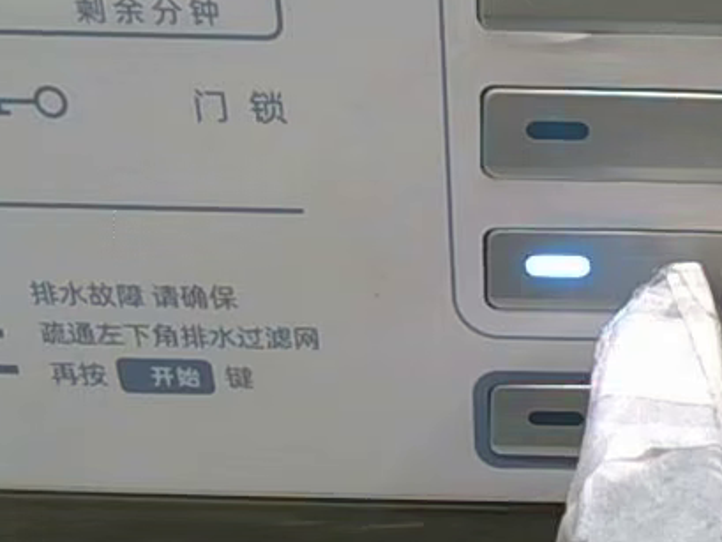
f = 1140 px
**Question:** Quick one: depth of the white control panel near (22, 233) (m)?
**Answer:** Depth: 0.14 meters.

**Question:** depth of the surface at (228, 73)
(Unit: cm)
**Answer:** The surface at (228, 73) sits about 13 centimeters away.

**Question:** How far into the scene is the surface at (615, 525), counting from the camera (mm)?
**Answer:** It's 86 millimeters away.

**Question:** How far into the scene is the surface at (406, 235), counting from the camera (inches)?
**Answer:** That's 5 inches.

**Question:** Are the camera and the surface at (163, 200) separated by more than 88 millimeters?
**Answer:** yes

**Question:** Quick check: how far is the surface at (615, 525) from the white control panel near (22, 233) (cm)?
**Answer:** roughly 8 centimeters

